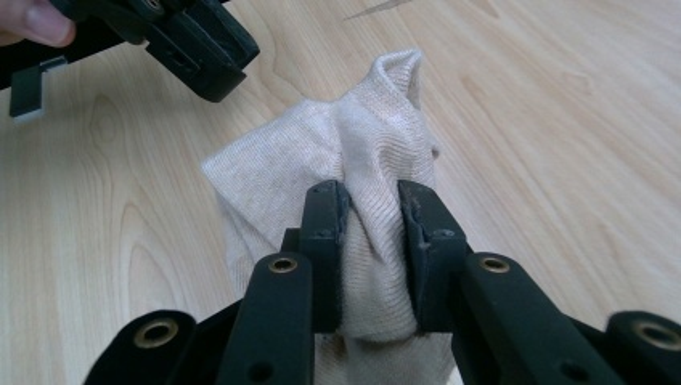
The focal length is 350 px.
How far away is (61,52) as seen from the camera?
269 millimetres

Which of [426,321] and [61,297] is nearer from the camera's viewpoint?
[426,321]

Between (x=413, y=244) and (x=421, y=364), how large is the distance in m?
0.031

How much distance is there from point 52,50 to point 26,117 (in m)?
0.061

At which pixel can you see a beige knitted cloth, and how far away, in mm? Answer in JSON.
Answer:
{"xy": [322, 151], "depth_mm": 122}

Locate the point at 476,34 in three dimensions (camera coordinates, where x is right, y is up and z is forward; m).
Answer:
(0.095, 0.110, 0.241)

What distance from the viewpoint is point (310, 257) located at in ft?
0.250

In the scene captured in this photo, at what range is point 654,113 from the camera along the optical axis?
0.667 ft

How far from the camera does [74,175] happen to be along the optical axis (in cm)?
21.9

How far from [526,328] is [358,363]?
5.0 centimetres

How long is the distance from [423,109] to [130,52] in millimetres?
223

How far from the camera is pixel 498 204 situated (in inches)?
7.35

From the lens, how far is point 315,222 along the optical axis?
0.082 metres

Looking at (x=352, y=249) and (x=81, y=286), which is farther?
(x=81, y=286)

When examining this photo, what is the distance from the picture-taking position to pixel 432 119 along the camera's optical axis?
0.700 feet

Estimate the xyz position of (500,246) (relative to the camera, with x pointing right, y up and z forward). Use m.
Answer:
(0.082, -0.028, 0.177)

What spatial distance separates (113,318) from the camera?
178 millimetres

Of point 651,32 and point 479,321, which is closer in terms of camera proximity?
point 479,321
